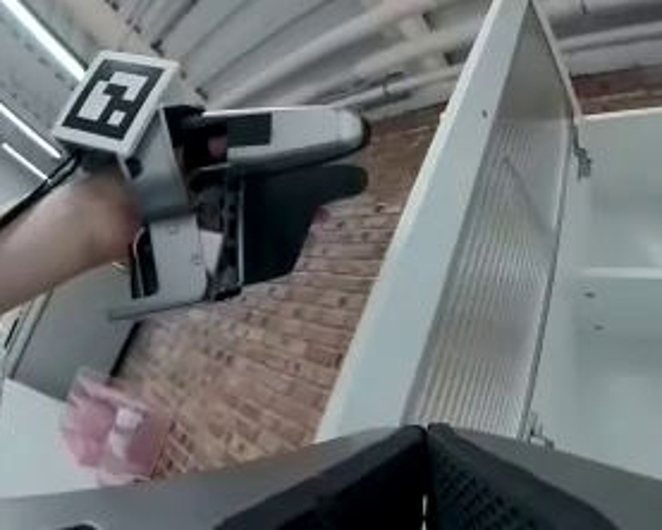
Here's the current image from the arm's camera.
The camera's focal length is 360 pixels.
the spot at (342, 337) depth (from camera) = 45.2 inches
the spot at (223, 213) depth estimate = 9.7 inches
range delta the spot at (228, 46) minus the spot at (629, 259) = 69.3 inches
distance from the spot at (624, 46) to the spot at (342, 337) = 56.1 inches
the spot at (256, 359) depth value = 54.7 inches
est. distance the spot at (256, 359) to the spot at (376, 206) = 29.2 inches
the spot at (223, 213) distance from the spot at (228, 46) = 104.7 inches
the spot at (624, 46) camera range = 33.9 inches
